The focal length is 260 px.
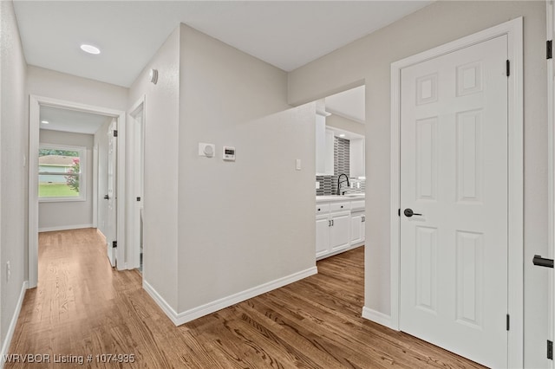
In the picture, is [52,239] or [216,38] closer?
[216,38]

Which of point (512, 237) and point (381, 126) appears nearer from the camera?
point (512, 237)

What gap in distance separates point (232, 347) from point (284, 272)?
1.28 m

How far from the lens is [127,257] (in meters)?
3.49

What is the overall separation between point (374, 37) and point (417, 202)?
146 cm

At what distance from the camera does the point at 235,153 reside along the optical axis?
2.54 meters

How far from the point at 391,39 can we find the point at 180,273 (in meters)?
2.63

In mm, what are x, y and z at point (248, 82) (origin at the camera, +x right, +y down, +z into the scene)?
(-304, -1068, 2701)

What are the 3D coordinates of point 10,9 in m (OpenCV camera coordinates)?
(-1.91, -1.26, 1.85)

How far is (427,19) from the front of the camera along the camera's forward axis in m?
1.93

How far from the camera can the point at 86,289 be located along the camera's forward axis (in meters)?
2.80

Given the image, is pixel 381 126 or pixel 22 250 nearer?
pixel 381 126

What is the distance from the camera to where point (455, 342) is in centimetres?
177

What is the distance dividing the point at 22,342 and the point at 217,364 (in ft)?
4.83

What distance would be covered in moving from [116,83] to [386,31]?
329cm

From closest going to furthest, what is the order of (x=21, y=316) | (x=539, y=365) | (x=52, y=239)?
(x=539, y=365), (x=21, y=316), (x=52, y=239)

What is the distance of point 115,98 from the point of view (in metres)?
3.47

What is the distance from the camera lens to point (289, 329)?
6.75ft

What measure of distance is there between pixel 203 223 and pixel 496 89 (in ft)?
7.68

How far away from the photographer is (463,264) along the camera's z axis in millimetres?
1739

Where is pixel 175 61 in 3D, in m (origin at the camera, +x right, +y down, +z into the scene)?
(-0.88, -1.06, 2.22)

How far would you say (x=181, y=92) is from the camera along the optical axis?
7.16 feet

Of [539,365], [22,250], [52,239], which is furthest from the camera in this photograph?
[52,239]
